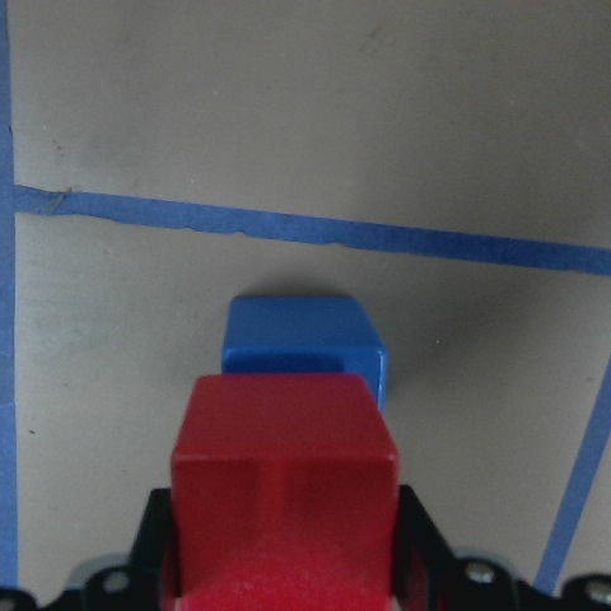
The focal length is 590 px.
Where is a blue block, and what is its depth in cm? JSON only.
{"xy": [301, 337], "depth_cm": 18.3}
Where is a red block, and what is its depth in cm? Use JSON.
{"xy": [284, 471], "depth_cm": 12.5}
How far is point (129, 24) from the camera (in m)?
0.192
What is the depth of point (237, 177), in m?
0.206
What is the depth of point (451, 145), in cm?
20.1
